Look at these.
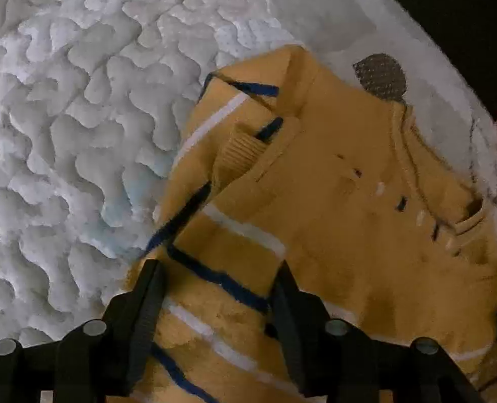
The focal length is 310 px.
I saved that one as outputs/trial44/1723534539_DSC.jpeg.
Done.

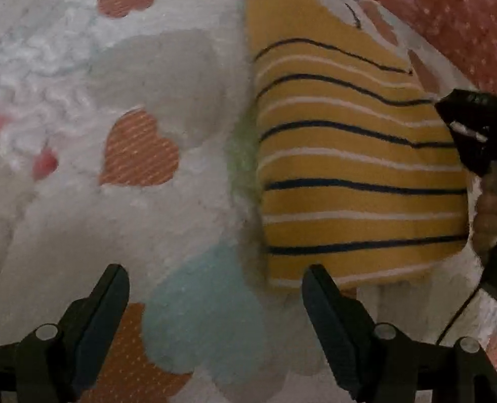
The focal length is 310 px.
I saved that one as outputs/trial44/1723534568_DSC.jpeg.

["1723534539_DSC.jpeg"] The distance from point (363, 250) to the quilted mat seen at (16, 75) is 204 mm.
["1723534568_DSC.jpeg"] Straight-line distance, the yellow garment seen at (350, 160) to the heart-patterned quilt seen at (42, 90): 234 mm.
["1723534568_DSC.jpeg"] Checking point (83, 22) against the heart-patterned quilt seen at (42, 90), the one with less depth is the heart-patterned quilt seen at (42, 90).
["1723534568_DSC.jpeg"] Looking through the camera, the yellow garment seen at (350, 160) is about 211 mm away.
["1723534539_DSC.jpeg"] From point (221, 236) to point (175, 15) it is 148 mm.
